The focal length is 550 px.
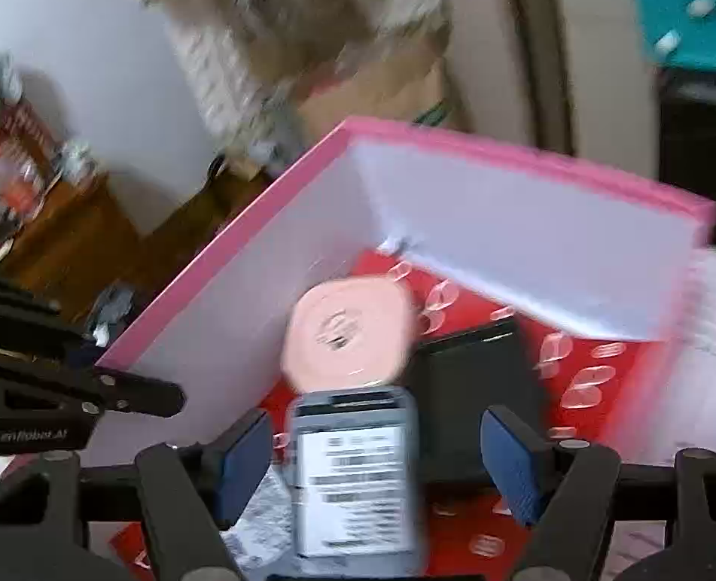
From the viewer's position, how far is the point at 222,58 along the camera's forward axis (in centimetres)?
92.2

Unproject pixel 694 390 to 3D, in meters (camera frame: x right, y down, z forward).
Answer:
(0.182, 0.055, 0.262)

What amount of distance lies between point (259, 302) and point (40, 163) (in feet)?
3.371

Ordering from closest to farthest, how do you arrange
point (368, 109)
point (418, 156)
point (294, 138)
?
point (418, 156) < point (368, 109) < point (294, 138)

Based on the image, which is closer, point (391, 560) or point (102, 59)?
point (391, 560)

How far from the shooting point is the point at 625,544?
221 mm

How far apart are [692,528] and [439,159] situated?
0.844 feet

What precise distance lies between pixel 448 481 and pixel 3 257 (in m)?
1.045

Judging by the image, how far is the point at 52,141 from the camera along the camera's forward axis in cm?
115.2

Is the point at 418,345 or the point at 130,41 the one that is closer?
the point at 418,345

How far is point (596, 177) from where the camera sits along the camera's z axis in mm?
234

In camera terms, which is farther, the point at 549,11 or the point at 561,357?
the point at 549,11

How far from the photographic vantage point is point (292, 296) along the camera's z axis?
0.335 meters

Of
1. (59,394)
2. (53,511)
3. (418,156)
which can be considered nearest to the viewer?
(53,511)

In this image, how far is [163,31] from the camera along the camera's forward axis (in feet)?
4.538

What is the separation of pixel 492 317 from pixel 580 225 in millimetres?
82

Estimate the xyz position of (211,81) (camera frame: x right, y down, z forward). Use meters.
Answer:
(-0.267, -0.378, 0.943)

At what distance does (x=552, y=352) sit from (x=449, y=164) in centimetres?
11.6

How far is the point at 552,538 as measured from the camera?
65mm

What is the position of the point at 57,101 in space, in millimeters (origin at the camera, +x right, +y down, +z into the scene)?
(-783, -491, 1249)

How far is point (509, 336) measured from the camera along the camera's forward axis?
0.933 ft

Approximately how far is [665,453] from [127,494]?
0.849ft

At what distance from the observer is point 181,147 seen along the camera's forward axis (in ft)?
5.173
